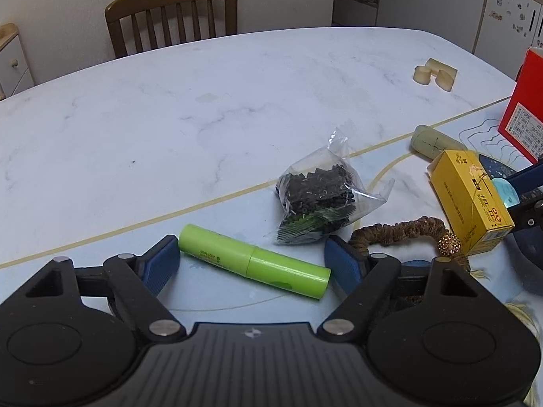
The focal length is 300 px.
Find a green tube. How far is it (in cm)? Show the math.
Pixel: (254, 261)
Opposite edges: (247, 277), (257, 246)
Size in pixels = sqrt((257 - 247)^2 + (277 - 246)^2) = 33 px
Actual size ≈ 1.6 cm
Distance from the camera = focal length * actual size / size in pixels = 300 * 1.6 / 33 = 14.5 cm
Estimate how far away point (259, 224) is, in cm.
17.7
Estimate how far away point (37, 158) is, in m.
0.226
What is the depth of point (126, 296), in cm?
7.0
